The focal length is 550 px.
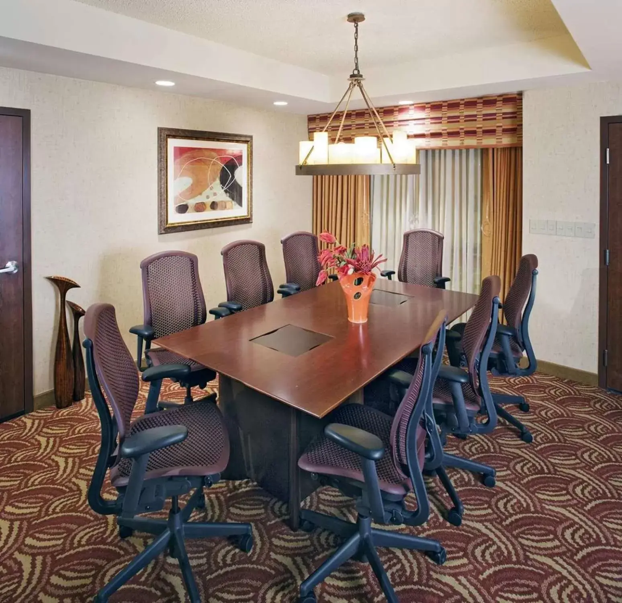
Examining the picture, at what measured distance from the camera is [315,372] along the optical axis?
2488 mm

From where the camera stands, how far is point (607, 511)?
2674 mm

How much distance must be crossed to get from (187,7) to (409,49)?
1.71 metres

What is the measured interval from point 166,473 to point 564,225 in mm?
3538

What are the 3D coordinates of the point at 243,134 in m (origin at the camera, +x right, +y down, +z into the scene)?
(-0.64, -1.56, 5.13)

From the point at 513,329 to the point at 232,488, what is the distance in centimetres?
188

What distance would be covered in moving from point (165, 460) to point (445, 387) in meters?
1.41

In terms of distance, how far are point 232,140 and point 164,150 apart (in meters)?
0.79

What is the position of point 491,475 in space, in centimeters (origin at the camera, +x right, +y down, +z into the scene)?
(96, 92, 291)

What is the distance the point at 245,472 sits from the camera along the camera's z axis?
2896 millimetres

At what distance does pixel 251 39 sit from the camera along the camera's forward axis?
12.2 ft

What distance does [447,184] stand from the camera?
5.15 metres

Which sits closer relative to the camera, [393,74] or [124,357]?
[124,357]

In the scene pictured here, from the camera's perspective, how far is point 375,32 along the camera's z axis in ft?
11.7

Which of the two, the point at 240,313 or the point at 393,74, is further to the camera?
the point at 393,74

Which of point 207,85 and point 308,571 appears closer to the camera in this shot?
point 308,571

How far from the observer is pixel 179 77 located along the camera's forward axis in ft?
12.2

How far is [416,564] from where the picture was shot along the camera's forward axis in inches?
91.0

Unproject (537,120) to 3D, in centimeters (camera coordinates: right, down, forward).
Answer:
(176, -140, 425)

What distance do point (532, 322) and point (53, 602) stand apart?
12.6ft

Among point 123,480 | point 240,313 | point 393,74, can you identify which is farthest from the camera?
point 393,74

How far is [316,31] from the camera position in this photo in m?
3.51

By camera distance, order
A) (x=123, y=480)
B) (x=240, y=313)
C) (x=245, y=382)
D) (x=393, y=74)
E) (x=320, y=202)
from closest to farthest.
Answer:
(x=123, y=480), (x=245, y=382), (x=240, y=313), (x=393, y=74), (x=320, y=202)
